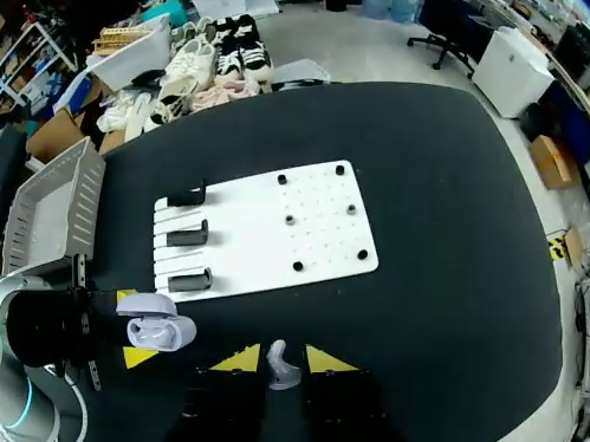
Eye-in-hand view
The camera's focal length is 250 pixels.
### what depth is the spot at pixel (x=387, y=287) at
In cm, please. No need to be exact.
29

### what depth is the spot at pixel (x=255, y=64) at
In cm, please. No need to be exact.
74

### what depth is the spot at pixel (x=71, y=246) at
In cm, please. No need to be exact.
28

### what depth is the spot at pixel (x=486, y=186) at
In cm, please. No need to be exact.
34

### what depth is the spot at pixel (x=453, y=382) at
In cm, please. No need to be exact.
24

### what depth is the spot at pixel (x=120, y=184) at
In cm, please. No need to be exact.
38

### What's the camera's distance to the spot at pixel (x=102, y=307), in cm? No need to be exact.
15

